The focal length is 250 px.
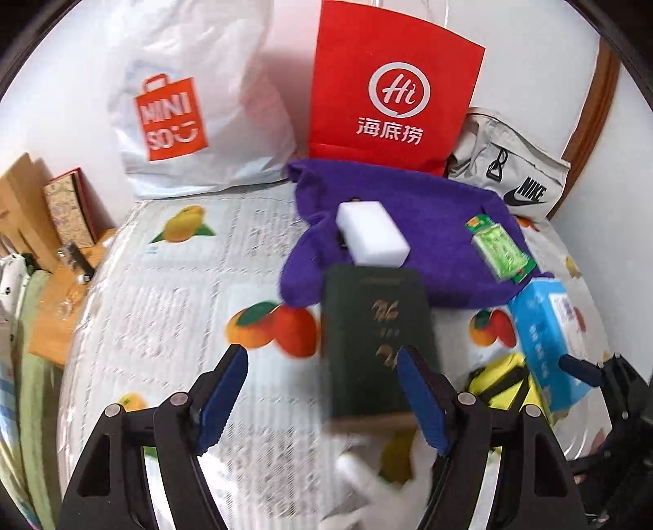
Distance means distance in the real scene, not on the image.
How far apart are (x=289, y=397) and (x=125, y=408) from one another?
153 millimetres

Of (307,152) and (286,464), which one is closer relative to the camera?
(286,464)

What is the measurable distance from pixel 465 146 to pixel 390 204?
20.1cm

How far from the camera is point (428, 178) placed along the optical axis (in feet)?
1.107

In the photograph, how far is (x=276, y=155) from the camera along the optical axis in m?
0.295

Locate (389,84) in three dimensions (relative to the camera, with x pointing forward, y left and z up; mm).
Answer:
(239, -87, 256)

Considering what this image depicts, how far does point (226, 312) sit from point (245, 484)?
0.151 metres

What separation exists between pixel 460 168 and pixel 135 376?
55.1cm

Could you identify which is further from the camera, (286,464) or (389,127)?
(389,127)

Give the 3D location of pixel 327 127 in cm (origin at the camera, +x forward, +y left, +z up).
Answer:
(30.0, -0.7, 21.7)

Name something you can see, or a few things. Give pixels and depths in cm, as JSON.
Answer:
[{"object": "dark green book", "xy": [378, 343], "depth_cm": 15.2}, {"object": "white sponge", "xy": [372, 235], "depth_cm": 23.6}, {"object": "purple towel", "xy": [441, 228], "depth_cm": 31.9}, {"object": "green wipes packet", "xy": [500, 251], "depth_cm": 27.0}]

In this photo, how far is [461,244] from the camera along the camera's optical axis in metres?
0.307

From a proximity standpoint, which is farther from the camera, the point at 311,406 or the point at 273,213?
the point at 273,213

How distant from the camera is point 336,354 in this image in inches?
5.85

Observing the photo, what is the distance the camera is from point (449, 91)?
0.767 ft

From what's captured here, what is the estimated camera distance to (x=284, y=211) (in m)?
0.303

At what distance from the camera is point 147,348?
0.184m

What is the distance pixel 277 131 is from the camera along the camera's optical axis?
276 millimetres
